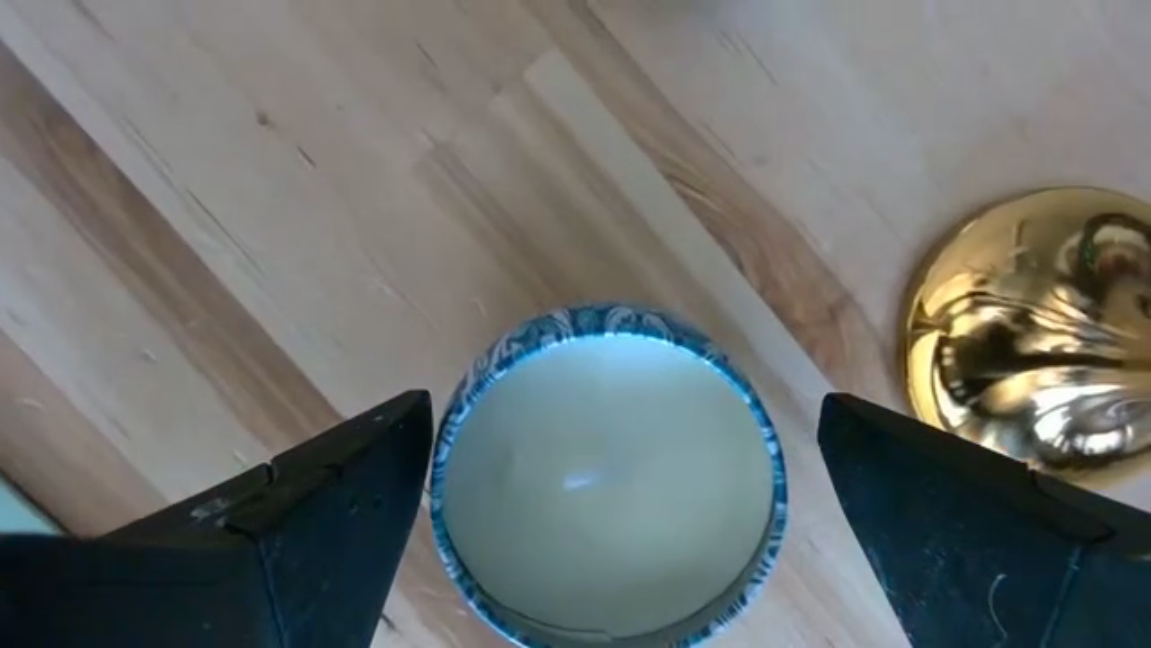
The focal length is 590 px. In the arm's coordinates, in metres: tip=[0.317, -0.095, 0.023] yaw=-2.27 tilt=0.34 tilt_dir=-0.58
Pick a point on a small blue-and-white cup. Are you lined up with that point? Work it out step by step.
Small blue-and-white cup: at (610, 472)
Where the gripper would land: (633, 431)
Gap right in the image ≈ -0.005 m
Gap up in the image ≈ -0.007 m
Image right, in the arm's axes = (cos(yaw), sin(yaw)) = (cos(-2.27), sin(-2.27)) = (-0.644, -0.765)
Image up, in the arm's axes = (-sin(yaw), cos(yaw)) = (0.765, -0.644)
Move = gap right × image right + gap up × image up = -0.005 × (-0.644, -0.765) + (-0.007) × (0.765, -0.644) = (-0.002, 0.008) m
Goal = tip + move = (0.317, -0.095) + (-0.002, 0.008) = (0.315, -0.087) m
Length of the move = √((-0.002)² + 0.008²) = 0.008 m
Lined up (within 0.02 m)? 0.008 < 0.02, so yes
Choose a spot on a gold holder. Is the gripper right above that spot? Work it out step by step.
Gold holder: at (1035, 333)
Where the gripper would land: (633, 431)
Gap right in the image ≈ 0.080 m
Gap up in the image ≈ 0.018 m
Image right, in the arm's axes = (cos(yaw), sin(yaw)) = (cos(-2.27), sin(-2.27)) = (-0.644, -0.765)
Image up, in the arm's axes = (-sin(yaw), cos(yaw)) = (0.765, -0.644)
Move = gap right × image right + gap up × image up = 0.080 × (-0.644, -0.765) + 0.018 × (0.765, -0.644) = (-0.038, -0.073) m
Goal = tip + move = (0.317, -0.095) + (-0.038, -0.073) = (0.279, -0.168) m
Length of the move = √((-0.038)² + (-0.073)²) = 0.082 m
Lined up (within 0.02 m)? 0.082 ≥ 0.02, so no
